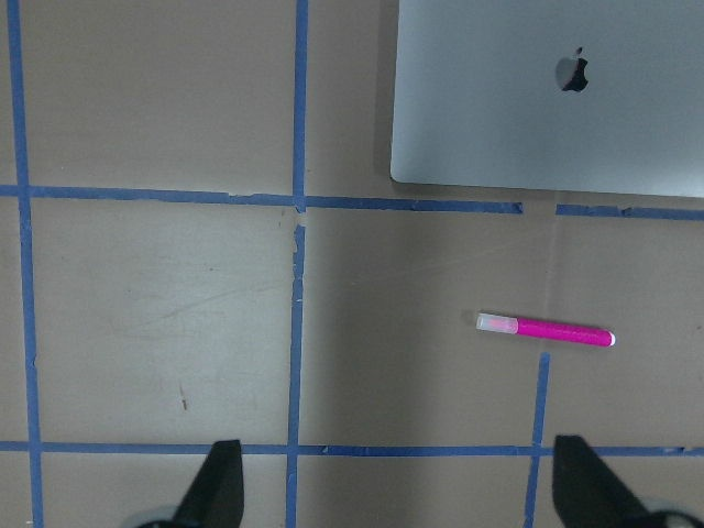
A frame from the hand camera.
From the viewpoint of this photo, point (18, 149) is 44.0 cm away.
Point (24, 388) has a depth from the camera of 47.1 cm.
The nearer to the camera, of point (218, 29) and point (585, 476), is point (585, 476).
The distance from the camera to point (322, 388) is 48.8 cm.
